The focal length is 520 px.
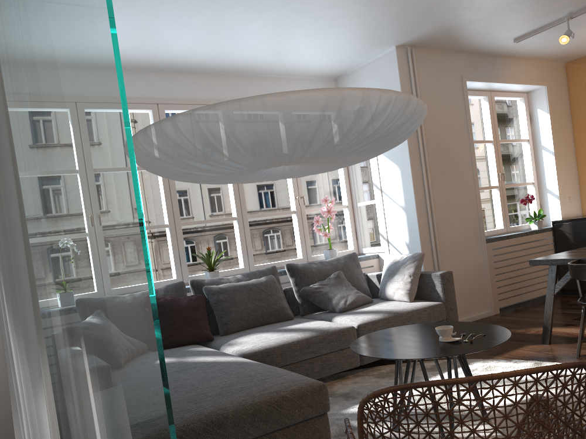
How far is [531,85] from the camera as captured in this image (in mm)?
6189

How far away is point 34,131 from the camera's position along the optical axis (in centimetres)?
158

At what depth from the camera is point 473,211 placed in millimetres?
5461

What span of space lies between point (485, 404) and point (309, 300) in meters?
1.91

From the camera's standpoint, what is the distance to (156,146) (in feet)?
7.05

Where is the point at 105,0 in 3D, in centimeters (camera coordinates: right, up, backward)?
(-27, 31, -77)

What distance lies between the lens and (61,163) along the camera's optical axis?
125 cm

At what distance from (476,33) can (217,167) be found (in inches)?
147

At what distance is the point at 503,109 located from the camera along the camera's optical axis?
50.3 metres

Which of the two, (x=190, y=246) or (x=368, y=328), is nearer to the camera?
(x=368, y=328)

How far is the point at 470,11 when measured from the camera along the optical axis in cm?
449

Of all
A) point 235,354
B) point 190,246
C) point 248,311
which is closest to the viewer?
point 235,354

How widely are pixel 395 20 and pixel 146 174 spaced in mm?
52602

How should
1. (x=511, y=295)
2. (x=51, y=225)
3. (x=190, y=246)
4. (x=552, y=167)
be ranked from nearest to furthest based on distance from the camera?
(x=51, y=225)
(x=511, y=295)
(x=552, y=167)
(x=190, y=246)

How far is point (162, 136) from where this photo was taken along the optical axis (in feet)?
6.87

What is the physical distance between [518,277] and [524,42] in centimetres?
249

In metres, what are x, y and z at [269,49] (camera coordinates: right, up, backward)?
(-0.21, 1.50, -4.70)

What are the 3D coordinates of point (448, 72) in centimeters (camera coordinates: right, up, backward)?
(159, 150, -544)

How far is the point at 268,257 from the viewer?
53.9 m

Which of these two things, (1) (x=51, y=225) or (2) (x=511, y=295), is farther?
(2) (x=511, y=295)

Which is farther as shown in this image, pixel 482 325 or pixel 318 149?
pixel 482 325

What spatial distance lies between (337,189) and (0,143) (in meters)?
53.4

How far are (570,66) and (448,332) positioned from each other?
17.4 feet
